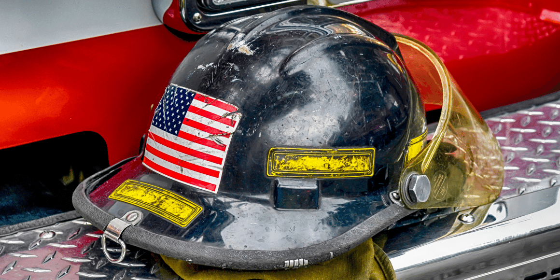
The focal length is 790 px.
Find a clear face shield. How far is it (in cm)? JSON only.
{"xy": [451, 142], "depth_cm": 83.9}
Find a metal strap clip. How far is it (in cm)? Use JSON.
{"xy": [117, 231], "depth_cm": 70.6}
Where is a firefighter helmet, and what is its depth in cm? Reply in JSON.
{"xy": [292, 147], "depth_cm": 71.4}
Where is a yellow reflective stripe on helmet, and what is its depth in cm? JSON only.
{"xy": [320, 162], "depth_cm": 72.1}
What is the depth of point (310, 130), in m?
0.715
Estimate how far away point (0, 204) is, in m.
0.844
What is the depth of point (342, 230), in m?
0.719
